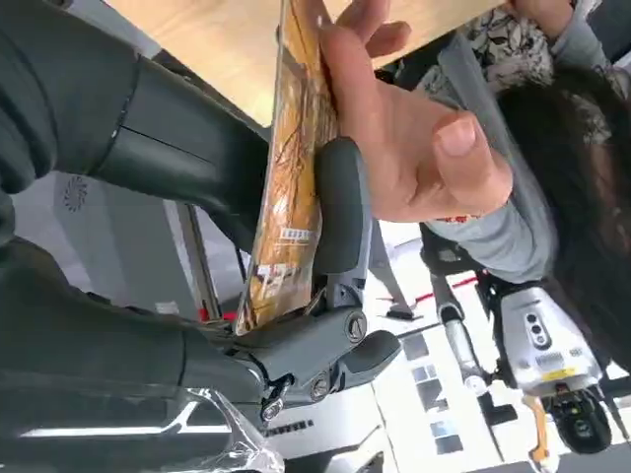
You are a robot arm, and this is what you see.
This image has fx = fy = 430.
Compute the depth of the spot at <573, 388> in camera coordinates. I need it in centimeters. around 152.7 centimeters
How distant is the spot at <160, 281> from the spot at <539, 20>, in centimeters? around 96.1 centimeters
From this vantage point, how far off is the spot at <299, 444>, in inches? around 192.4 inches
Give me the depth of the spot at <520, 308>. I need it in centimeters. around 159.8 centimeters
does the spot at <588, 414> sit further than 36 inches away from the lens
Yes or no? yes
